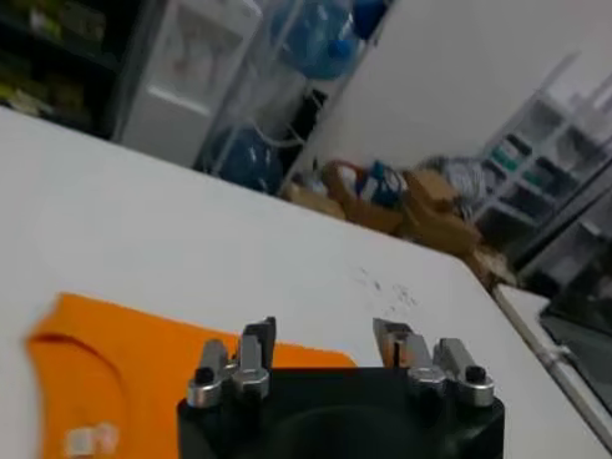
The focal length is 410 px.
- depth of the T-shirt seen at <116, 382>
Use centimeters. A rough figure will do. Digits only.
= 30
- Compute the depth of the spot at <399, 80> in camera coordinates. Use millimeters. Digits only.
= 2157
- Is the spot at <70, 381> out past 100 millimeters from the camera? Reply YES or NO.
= YES.
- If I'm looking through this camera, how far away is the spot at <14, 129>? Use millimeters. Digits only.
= 441
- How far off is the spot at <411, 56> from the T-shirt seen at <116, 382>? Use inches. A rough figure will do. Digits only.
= 85
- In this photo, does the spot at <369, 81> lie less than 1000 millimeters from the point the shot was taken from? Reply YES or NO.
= NO.
